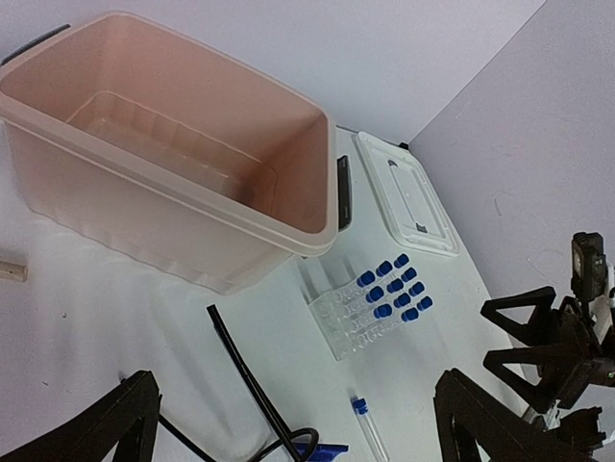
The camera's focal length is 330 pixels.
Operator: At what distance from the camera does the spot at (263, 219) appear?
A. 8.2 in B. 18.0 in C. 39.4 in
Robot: A
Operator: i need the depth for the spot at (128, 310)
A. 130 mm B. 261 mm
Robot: B
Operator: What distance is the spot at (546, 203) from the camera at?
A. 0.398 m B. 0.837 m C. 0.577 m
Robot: C
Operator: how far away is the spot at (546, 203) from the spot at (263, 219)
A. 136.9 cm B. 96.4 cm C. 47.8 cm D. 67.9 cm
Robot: D
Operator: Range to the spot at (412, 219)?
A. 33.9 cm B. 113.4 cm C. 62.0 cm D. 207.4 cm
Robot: C
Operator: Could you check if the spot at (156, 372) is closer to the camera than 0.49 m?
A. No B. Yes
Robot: B
